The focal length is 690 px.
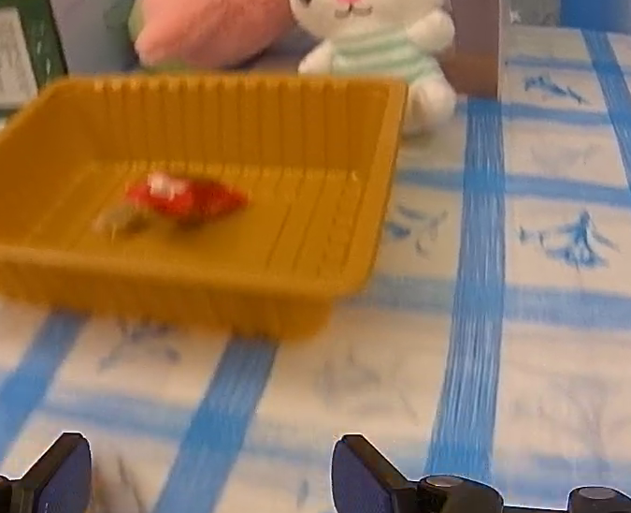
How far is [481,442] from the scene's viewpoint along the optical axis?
0.315 metres

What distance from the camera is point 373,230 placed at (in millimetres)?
331

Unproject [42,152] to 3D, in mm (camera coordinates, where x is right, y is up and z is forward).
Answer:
(-196, 77, 477)

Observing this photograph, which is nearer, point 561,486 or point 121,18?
point 561,486

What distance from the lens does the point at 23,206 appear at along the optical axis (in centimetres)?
45.1

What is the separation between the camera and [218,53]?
589mm

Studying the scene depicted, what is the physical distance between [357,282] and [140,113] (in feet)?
0.883

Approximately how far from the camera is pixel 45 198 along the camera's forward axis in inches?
18.65

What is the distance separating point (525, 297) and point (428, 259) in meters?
0.063

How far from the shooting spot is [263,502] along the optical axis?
0.979 ft

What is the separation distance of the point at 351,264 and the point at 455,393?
87mm

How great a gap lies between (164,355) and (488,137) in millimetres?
295

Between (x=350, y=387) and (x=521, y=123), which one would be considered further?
(x=521, y=123)

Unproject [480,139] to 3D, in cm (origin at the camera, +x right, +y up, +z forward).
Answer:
(12.5, 8.8, 51.4)

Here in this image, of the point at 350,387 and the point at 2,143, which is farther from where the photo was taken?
the point at 2,143

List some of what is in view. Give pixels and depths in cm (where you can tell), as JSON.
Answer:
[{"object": "small clear-wrapped candy", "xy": [125, 222]}, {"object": "red snack", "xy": [181, 197], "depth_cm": 41.5}, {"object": "orange plastic tray", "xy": [139, 290]}]

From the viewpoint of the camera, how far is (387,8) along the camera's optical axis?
1.517 ft

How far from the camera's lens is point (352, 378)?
350 mm
